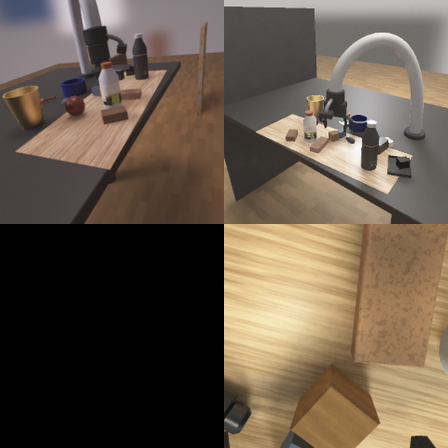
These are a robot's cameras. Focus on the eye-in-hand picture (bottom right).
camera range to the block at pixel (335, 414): 0.113 meters
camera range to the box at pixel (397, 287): 0.112 meters
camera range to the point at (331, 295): 0.134 meters
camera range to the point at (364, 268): 0.110 meters
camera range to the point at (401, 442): 0.154 meters
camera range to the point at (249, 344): 0.139 meters
